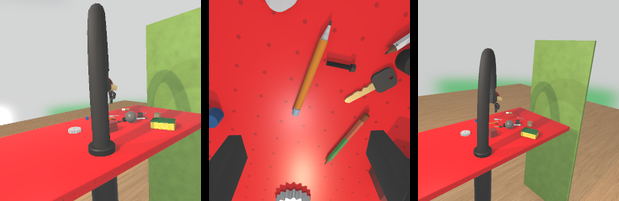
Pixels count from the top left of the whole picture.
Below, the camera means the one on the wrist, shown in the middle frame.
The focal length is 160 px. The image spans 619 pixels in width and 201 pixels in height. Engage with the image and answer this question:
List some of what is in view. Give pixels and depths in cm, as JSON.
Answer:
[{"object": "key", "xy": [376, 84], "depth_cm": 16.7}, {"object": "bolt", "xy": [342, 65], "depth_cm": 15.4}, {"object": "pen", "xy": [311, 70], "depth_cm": 15.3}, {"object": "pencil", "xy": [348, 137], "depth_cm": 19.5}]

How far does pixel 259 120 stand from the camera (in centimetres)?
18.8

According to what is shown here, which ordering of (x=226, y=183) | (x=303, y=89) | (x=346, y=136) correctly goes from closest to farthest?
(x=226, y=183)
(x=303, y=89)
(x=346, y=136)

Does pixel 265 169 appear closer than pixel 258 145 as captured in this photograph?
No

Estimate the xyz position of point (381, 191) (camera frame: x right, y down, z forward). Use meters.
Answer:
(0.090, 0.114, 0.201)

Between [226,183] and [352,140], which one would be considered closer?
[226,183]

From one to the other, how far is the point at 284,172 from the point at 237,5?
0.21 metres

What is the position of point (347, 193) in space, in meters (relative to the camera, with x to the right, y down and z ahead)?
(0.061, 0.151, 0.260)

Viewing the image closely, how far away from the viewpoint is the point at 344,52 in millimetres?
153

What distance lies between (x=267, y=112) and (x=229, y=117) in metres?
0.04

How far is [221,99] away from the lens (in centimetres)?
17.3

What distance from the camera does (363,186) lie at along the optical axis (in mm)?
253

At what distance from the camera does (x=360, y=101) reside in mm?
179

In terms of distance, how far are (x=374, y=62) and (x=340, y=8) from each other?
60 mm

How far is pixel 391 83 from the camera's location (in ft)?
0.55

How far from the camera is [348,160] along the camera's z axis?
22.4 cm

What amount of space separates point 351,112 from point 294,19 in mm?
115

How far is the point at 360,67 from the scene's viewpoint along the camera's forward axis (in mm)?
161
